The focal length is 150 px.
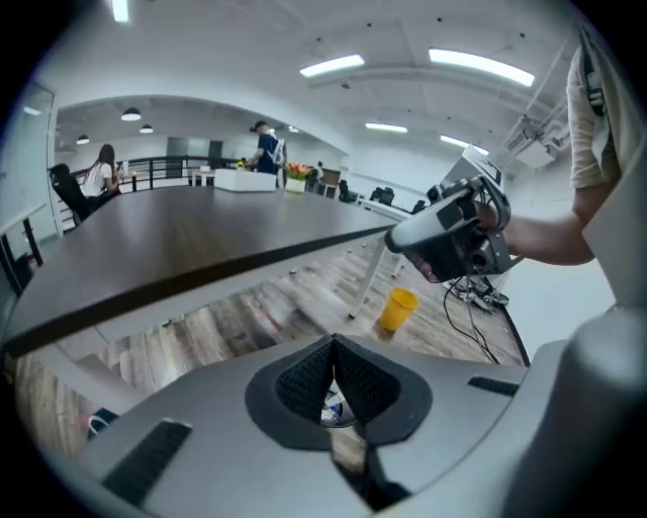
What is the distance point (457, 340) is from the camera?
3.691 ft

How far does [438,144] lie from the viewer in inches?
142.22

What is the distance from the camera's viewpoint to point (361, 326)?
3.614 feet

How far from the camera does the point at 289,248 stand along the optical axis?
240 millimetres

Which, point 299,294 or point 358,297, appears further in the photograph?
point 299,294

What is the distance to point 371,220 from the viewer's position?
0.650 metres

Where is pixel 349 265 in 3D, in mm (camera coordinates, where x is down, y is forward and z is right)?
(57, 1894, 233)

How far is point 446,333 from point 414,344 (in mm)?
480

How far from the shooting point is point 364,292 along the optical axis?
3.508 feet

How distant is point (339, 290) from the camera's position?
141.5cm

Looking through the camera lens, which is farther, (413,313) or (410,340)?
(413,313)

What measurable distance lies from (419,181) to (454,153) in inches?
59.98

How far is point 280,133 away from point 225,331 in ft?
25.529

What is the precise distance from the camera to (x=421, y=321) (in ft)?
4.223

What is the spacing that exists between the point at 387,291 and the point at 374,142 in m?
5.718

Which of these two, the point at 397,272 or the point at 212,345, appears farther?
the point at 397,272

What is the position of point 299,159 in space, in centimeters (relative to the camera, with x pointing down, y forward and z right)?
(-431.0, 575.1, -130.4)
